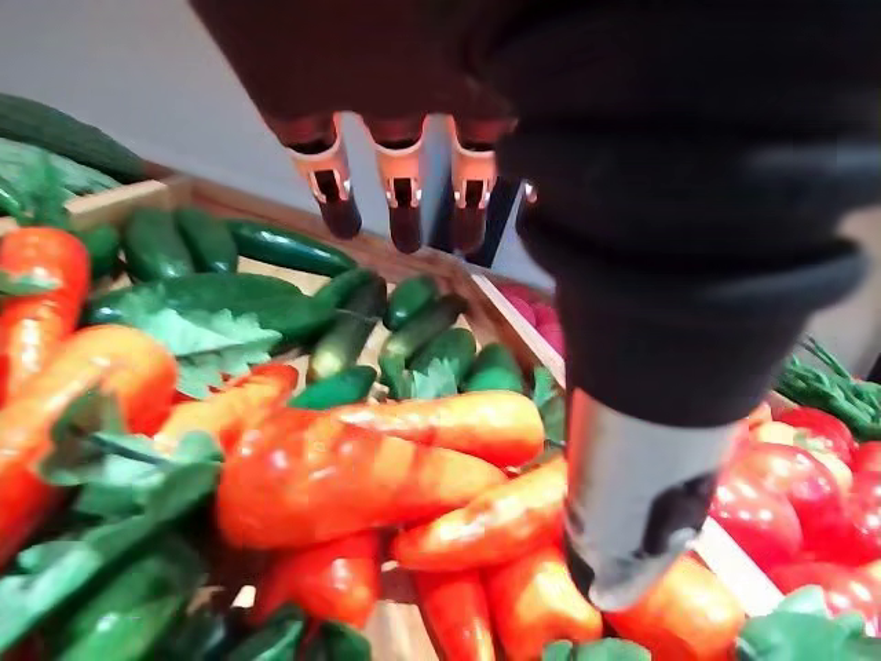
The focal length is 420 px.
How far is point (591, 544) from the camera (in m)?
0.090
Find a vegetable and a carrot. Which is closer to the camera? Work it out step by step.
Vegetable: at (262, 241), depth ≈ 40.5 cm
Carrot: at (310, 478), depth ≈ 13.0 cm
Depths: 13.0 < 40.5
Closer to the camera: carrot
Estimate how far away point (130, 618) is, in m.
0.103
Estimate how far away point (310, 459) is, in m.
0.133
